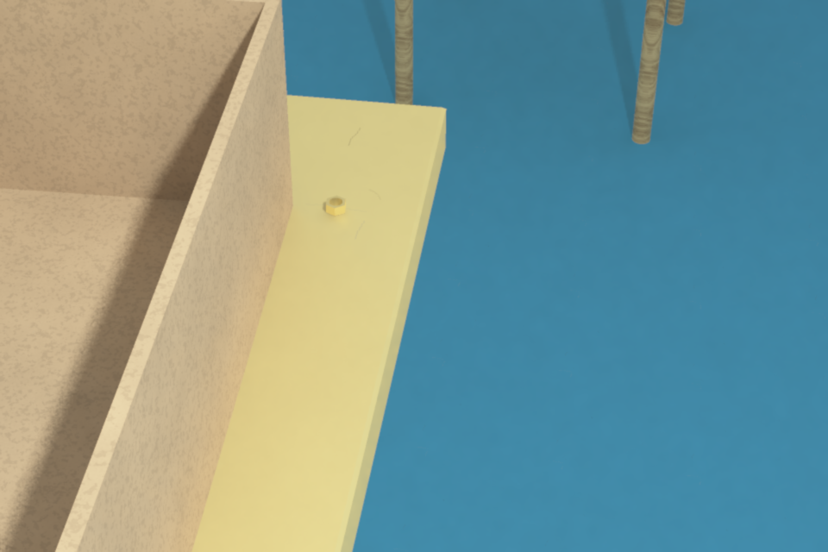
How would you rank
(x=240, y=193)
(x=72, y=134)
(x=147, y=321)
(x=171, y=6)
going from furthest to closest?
(x=72, y=134)
(x=171, y=6)
(x=240, y=193)
(x=147, y=321)

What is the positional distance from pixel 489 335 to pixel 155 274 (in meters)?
1.312

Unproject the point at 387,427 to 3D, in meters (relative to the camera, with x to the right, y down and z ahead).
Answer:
(-0.032, 0.185, 1.902)

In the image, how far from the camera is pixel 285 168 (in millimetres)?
766

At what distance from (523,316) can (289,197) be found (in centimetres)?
130.5

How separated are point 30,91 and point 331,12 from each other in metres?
1.980

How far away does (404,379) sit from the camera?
1970 millimetres

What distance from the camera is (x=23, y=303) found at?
28.72 inches

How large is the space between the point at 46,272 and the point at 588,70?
6.233 ft

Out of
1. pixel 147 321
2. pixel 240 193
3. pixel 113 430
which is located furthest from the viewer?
pixel 240 193

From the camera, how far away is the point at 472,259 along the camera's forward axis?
2163mm

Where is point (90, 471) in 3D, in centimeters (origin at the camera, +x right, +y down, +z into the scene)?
(-10.1, 6.1, 48.3)

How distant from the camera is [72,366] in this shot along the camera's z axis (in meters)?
0.695

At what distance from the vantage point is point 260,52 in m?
0.682

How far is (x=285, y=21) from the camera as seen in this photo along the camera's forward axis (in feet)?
8.803

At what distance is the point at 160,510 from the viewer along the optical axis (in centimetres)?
55.8

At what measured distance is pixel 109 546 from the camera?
1.615 feet

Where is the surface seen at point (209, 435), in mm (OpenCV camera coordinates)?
(-83, 65, 631)

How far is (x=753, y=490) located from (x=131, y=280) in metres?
1.229

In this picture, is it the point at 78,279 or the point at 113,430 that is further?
the point at 78,279

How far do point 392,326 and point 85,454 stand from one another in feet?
0.511

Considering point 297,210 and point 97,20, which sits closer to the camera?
point 97,20

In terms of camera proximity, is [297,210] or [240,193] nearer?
[240,193]
